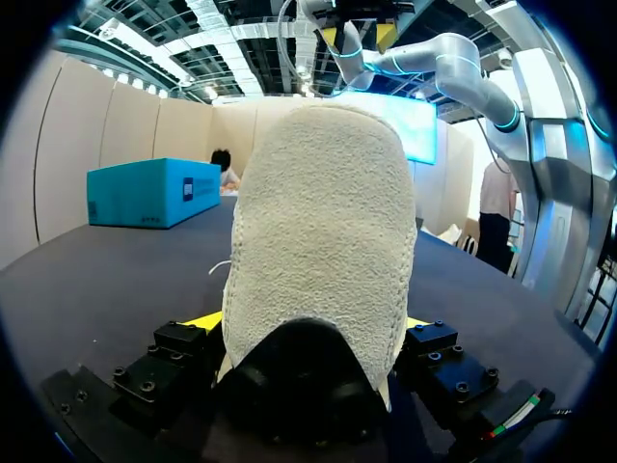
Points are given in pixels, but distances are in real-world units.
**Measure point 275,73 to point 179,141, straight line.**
341.1cm

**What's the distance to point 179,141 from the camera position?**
The depth is 196.0cm.

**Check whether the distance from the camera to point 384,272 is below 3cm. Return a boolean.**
false

